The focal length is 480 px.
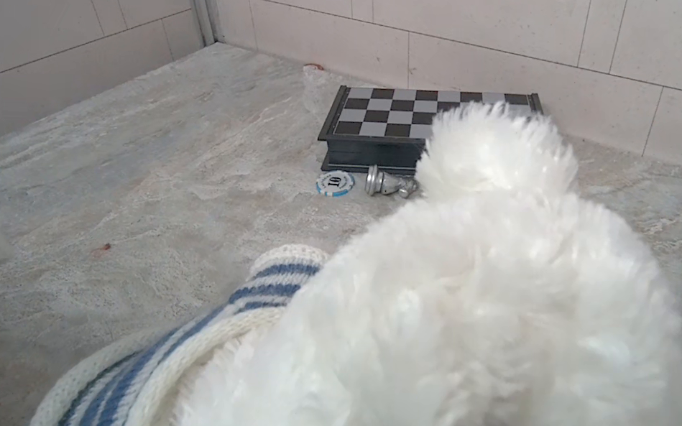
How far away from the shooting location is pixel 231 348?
0.531ft

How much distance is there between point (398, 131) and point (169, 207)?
0.244 meters

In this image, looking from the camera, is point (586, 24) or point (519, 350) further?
point (586, 24)

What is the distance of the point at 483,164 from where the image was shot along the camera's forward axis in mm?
131

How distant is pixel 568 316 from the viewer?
0.094 metres

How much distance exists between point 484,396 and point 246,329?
95mm

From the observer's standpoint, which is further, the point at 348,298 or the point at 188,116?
the point at 188,116

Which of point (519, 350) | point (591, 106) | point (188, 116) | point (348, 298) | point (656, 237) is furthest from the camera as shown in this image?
point (188, 116)

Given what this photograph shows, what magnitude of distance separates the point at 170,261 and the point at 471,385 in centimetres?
41.0

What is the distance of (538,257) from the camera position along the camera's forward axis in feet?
0.325

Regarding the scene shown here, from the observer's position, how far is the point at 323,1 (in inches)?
28.55

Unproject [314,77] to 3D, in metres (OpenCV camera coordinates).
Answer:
(-0.036, -0.192, 0.730)

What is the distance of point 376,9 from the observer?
0.676m

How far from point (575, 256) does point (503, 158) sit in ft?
0.127

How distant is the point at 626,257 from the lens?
98mm

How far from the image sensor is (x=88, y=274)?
0.464 metres

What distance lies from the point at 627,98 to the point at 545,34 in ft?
0.397

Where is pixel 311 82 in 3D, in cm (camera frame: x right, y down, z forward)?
(-3.9, -18.2, 71.9)

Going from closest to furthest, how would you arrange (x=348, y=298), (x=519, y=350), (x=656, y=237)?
(x=519, y=350) < (x=348, y=298) < (x=656, y=237)

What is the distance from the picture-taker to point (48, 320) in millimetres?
429

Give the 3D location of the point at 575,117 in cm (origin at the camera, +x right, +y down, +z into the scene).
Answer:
(29.9, -11.2, 57.1)

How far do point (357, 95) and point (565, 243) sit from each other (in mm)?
512

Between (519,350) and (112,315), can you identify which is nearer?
(519,350)
